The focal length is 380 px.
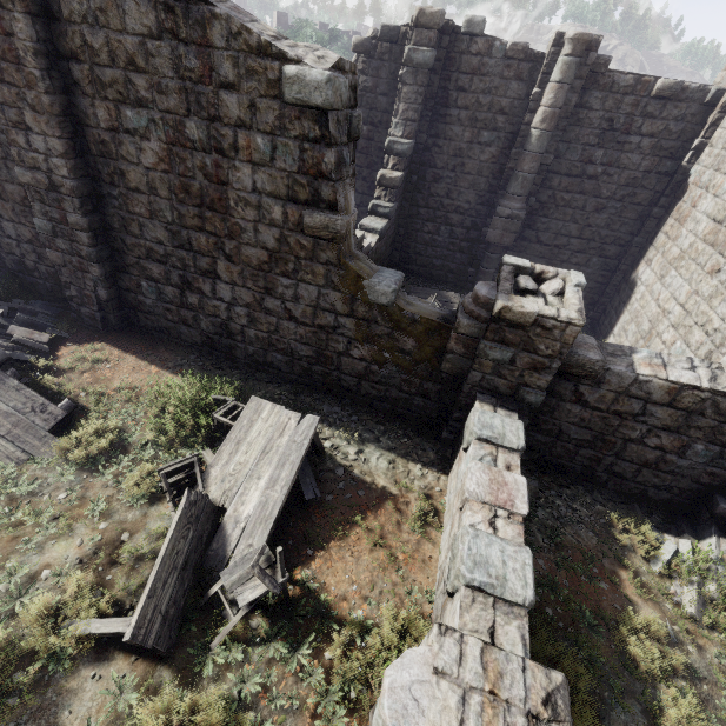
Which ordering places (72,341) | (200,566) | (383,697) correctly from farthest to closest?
(72,341), (200,566), (383,697)

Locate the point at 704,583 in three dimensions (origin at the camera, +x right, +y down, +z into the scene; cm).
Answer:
(535, 345, 597)

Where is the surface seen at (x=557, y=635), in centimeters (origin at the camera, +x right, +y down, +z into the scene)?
(270, 380, 530)

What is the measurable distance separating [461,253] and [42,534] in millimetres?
14755

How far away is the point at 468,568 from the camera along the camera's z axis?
13.9ft

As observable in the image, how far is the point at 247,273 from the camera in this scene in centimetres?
747

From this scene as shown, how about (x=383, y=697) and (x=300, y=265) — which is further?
(x=300, y=265)

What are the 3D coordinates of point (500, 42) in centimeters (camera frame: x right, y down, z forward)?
(421, -979, 1138)

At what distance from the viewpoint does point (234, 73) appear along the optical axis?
5.53 metres

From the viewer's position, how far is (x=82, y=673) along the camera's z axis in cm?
412

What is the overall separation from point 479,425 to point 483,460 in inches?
24.8

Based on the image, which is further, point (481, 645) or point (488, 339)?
point (488, 339)

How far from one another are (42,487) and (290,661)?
448 centimetres

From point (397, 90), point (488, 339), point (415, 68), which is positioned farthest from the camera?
point (397, 90)

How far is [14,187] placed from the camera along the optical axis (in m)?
7.99

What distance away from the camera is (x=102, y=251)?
315 inches

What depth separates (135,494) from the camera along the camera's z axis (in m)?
5.77

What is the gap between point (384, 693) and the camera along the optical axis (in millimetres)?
3359

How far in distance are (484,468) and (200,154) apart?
6858 millimetres

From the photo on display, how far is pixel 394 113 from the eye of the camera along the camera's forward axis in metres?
13.0

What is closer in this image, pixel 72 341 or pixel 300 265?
pixel 300 265

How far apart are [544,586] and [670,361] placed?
4.24m

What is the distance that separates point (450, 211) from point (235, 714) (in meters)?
14.9
